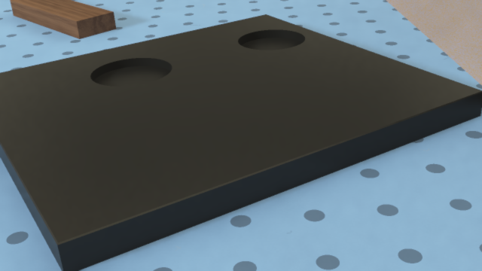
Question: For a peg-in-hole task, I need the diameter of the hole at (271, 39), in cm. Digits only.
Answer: 4

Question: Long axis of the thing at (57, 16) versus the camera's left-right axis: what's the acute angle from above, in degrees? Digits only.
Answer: 46

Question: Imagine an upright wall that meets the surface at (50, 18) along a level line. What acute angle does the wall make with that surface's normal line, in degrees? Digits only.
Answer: 90

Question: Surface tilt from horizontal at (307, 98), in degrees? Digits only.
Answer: 0

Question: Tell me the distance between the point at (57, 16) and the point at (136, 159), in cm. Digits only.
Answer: 27

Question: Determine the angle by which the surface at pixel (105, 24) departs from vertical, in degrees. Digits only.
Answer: 0

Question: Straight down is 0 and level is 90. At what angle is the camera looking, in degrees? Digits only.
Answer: 64

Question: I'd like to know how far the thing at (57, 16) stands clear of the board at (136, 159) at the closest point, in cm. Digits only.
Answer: 8

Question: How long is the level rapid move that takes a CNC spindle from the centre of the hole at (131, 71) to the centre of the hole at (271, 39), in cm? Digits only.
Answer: 10

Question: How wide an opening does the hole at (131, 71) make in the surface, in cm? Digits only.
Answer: 5

